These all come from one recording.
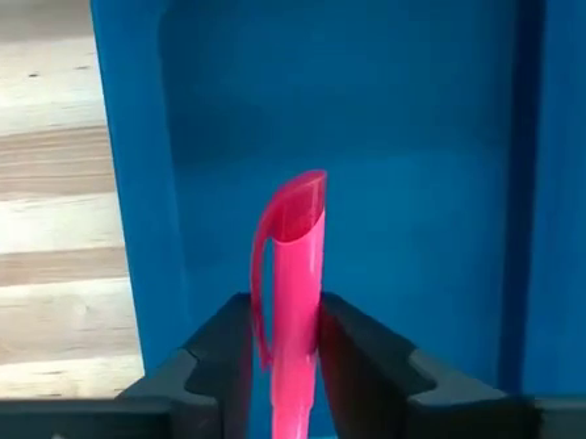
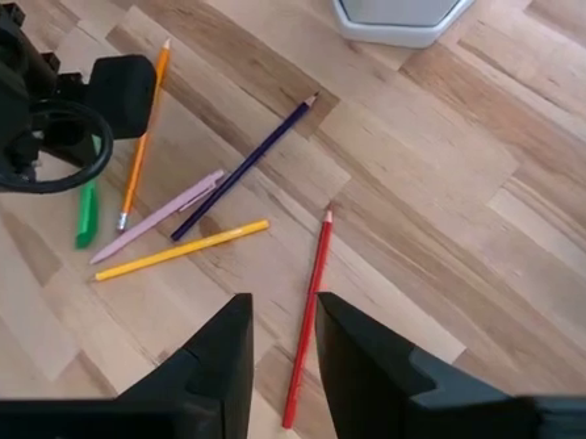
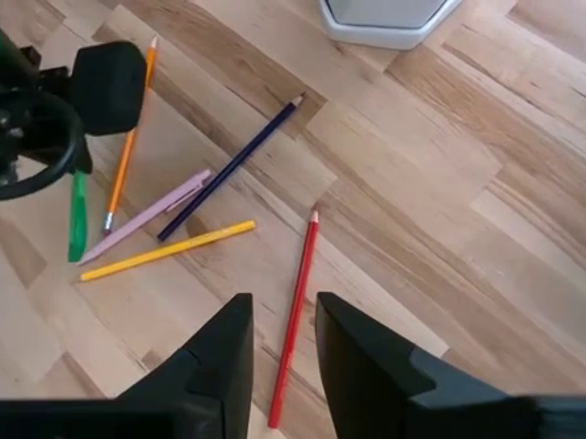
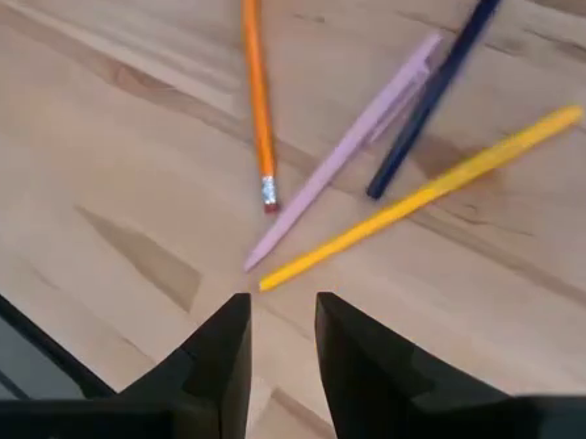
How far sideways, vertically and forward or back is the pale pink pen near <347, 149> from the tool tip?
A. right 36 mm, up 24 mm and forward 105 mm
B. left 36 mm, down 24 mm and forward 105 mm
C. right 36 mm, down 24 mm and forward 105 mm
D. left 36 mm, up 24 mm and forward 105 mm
A. right 36 mm, up 24 mm and forward 105 mm

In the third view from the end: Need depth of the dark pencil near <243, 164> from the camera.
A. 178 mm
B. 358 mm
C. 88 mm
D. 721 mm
B. 358 mm

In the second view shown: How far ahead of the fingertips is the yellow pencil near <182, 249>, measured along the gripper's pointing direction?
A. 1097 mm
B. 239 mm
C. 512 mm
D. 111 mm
B. 239 mm

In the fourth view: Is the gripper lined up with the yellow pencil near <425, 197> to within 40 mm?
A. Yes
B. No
B. No

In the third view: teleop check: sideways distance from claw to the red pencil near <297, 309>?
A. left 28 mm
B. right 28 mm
B. right 28 mm

